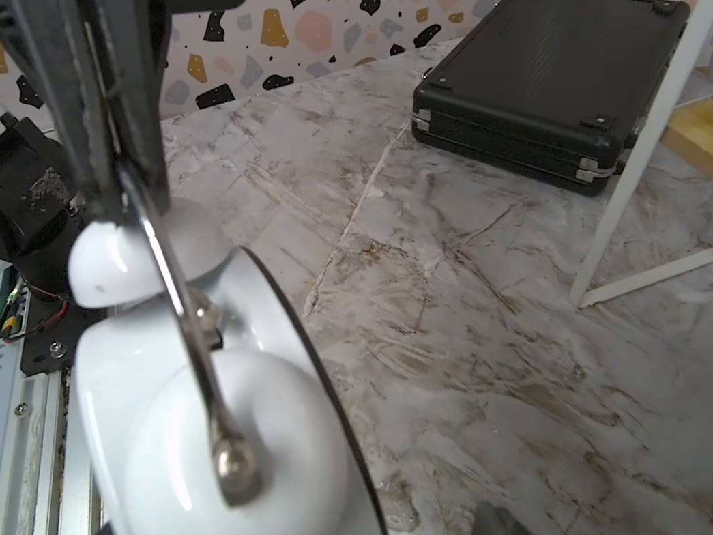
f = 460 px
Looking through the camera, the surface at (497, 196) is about 19 inches away.
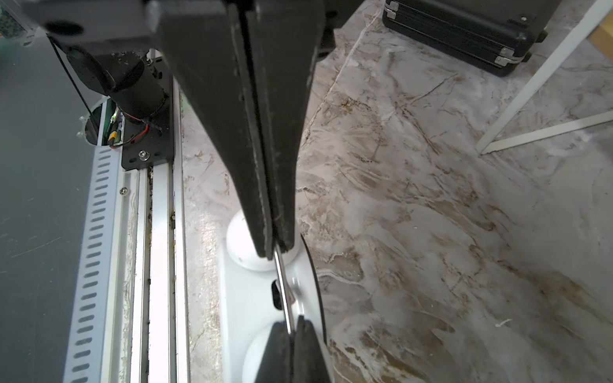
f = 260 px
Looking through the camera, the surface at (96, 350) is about 11 inches away.
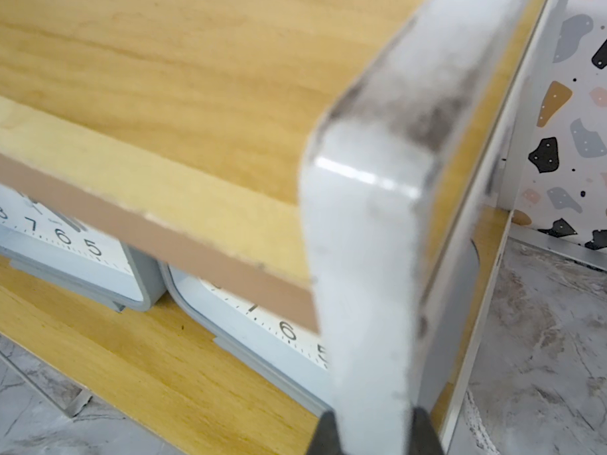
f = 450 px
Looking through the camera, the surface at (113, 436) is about 16 inches away.
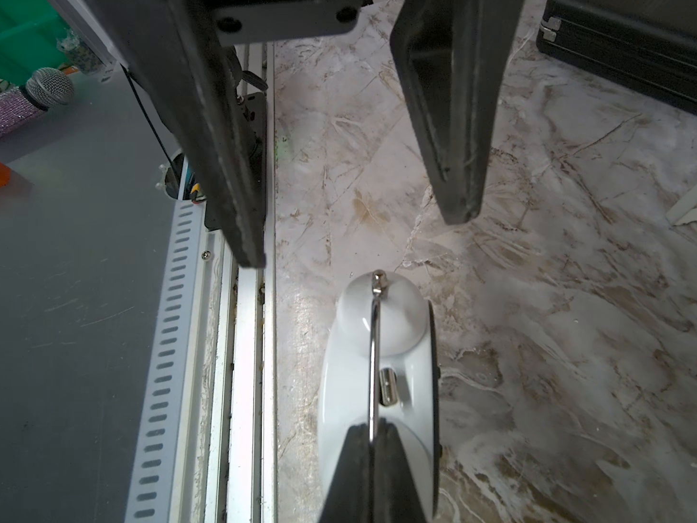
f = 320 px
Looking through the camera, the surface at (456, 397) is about 10 inches away.
